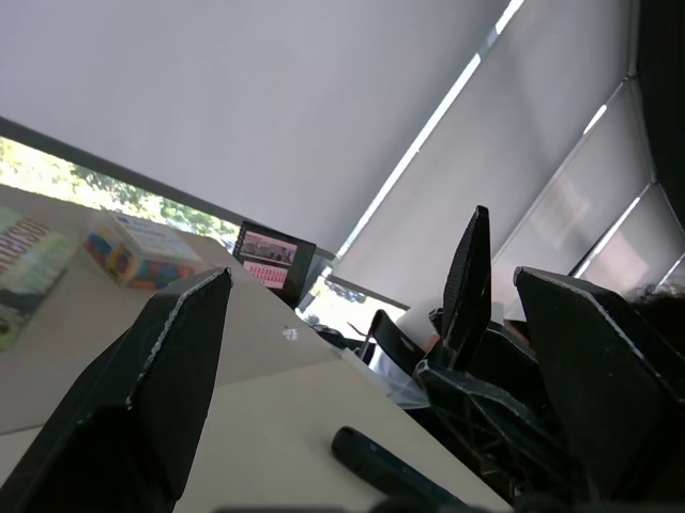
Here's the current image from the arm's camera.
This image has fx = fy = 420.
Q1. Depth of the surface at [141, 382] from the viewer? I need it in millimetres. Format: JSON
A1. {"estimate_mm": 59}

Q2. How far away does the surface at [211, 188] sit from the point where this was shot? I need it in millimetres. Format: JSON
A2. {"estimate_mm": 934}

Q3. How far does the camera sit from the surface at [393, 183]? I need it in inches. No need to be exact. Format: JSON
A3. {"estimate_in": 52}

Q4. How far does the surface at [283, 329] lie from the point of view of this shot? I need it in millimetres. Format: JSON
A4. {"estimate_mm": 682}

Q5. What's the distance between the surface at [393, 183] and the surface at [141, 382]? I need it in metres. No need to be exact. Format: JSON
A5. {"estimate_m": 1.28}

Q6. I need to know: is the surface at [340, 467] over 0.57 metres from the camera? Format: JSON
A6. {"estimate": false}

